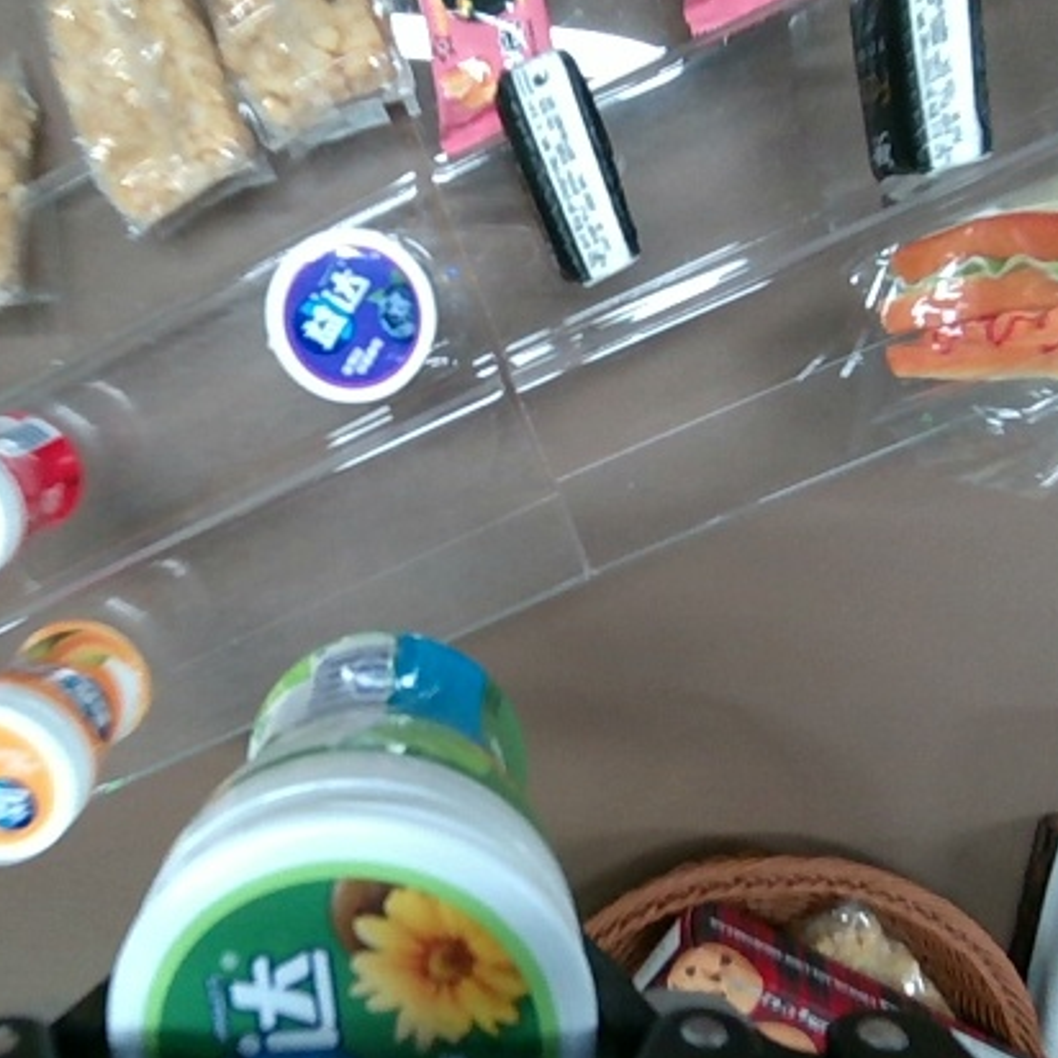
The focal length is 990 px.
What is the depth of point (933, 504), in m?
0.500
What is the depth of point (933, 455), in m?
0.494
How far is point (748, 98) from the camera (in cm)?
44.5
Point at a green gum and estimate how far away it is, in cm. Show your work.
Location: (355, 989)
Edges: (137, 914), (576, 914)
Span in the image = 576 - 137 = 439 px
Actual span ≈ 5.0 cm
Depth = focal length * actual span / span in the image = 990 * 5.0 / 439 = 11.3 cm
